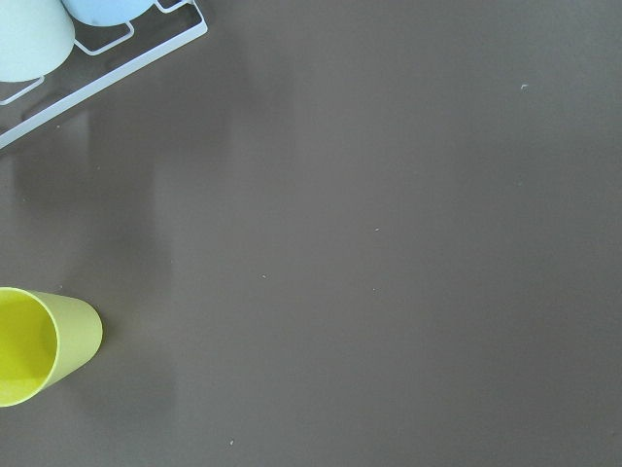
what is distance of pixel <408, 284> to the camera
0.378 m from the camera.
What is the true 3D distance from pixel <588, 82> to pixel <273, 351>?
Best guess: 0.356 m.
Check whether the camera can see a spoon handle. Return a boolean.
False
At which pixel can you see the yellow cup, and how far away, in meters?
<38, 344>, 0.364 m
